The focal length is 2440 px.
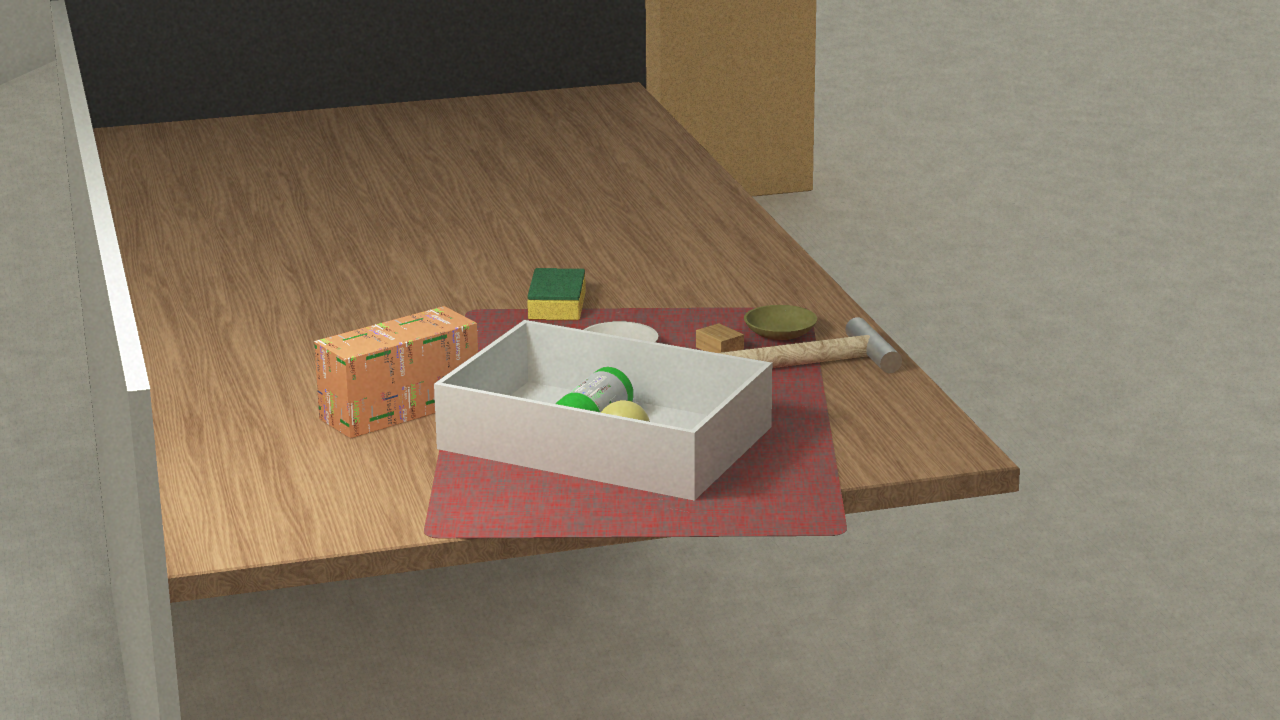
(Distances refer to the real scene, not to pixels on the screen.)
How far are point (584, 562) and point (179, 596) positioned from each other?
67.61 inches

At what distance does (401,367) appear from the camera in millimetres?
2626

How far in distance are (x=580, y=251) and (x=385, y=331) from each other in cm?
55.0

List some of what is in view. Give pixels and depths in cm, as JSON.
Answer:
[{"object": "block", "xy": [719, 339], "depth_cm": 280.8}, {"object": "sponge", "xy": [556, 294], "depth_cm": 291.6}]

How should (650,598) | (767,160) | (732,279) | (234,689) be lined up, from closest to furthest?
(732,279), (234,689), (650,598), (767,160)

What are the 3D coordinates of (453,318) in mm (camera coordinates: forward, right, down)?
(2683, -205, -46)

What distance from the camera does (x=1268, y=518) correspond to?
4140 millimetres

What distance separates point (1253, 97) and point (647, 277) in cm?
379.3

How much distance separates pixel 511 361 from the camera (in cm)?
269.9

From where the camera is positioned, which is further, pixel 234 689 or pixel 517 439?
pixel 234 689

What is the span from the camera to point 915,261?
531.5 centimetres

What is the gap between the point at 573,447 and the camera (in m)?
2.508

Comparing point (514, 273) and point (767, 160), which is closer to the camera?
point (514, 273)

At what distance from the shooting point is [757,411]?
258.6cm

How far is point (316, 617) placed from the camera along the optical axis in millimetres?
3848

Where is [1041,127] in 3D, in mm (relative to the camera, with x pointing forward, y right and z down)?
(6214, 1022, -592)

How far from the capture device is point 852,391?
2.721m

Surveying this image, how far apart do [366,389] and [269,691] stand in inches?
45.62
